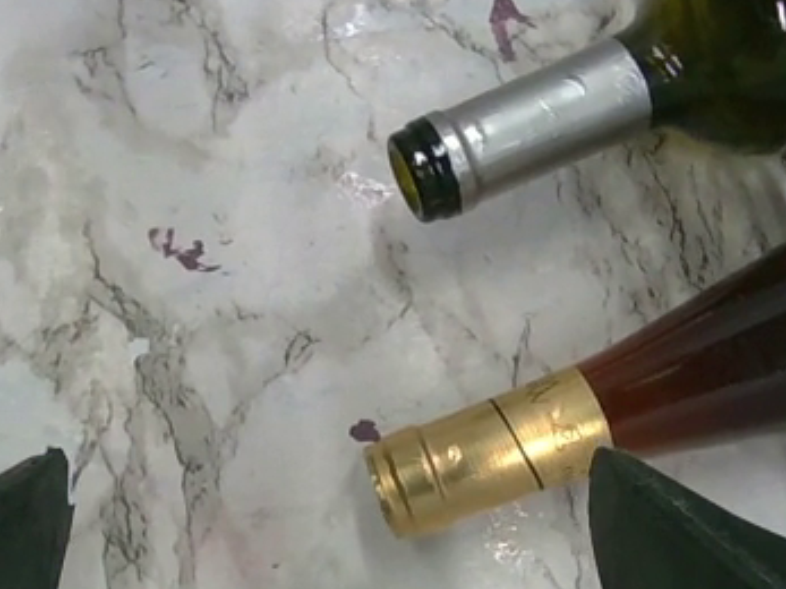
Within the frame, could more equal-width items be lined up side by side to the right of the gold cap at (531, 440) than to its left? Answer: no
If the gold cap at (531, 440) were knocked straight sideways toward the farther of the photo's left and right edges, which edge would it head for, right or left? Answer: left
